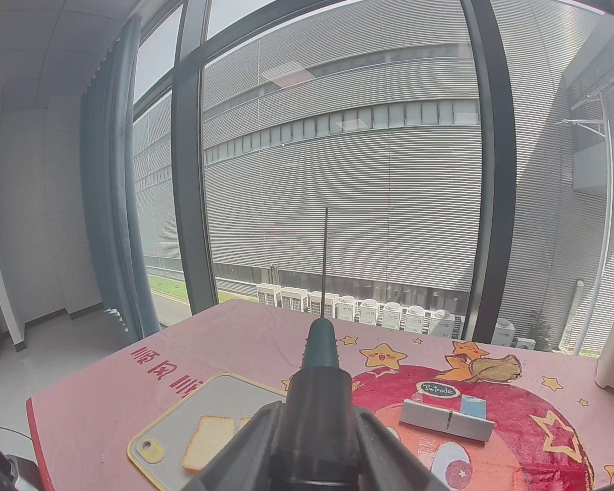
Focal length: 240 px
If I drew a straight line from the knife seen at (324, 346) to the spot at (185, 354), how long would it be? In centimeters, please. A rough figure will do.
44 centimeters
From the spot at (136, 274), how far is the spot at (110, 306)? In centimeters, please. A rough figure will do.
144 centimeters
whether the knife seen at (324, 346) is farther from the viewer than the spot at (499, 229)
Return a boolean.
False
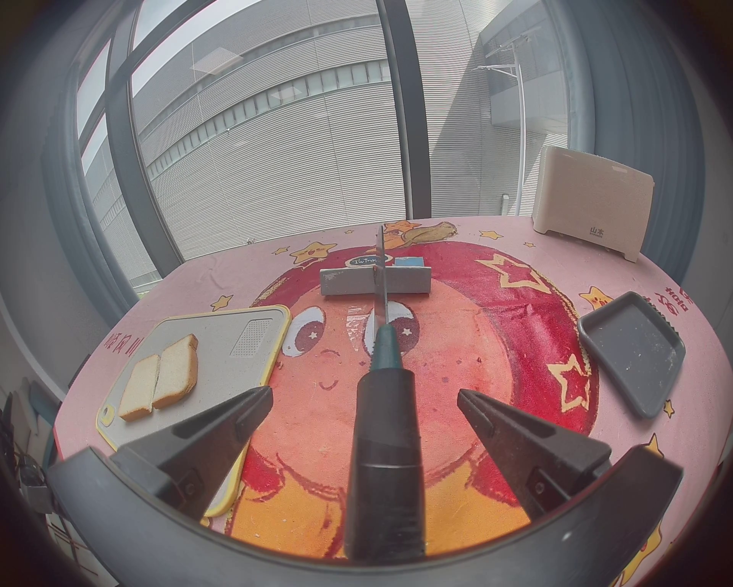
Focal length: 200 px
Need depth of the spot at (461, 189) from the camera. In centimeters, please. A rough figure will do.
68 centimeters
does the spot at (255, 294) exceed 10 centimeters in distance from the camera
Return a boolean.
True
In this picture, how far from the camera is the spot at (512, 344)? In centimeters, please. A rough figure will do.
13 centimeters
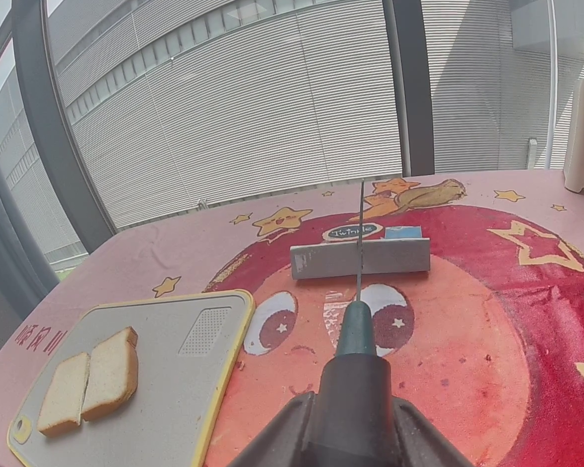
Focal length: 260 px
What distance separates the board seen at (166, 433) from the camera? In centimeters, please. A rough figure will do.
12 centimeters
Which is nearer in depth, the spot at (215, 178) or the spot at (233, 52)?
The spot at (233, 52)
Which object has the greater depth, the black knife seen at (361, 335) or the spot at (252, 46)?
The spot at (252, 46)
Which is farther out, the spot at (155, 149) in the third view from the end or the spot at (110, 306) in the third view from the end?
The spot at (110, 306) in the third view from the end
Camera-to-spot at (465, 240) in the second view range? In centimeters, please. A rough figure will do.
29 centimeters
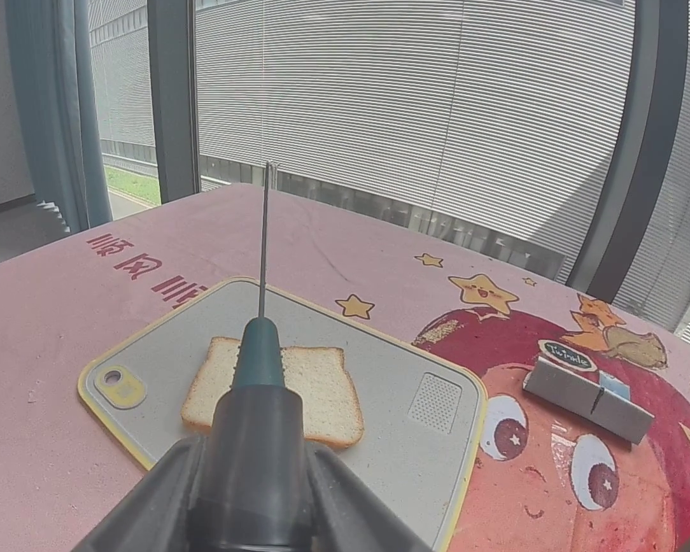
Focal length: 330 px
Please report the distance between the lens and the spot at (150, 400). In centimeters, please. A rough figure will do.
18 centimeters
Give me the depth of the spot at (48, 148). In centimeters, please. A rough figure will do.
140 centimeters
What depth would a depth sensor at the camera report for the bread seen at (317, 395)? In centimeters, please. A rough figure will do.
21 centimeters
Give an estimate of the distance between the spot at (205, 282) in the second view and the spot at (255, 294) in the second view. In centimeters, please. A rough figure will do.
17 centimeters
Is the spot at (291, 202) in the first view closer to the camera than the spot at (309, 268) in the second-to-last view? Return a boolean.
False
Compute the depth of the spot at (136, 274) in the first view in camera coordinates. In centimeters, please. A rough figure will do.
156 centimeters
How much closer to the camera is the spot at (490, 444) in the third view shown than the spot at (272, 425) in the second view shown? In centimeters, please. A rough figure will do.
4 centimeters
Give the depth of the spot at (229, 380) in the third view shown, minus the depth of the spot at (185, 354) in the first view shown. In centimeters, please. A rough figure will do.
-25 centimeters
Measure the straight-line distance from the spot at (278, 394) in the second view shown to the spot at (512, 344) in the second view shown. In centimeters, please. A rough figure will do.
18 centimeters
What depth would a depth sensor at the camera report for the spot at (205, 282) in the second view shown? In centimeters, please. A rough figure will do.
31 centimeters
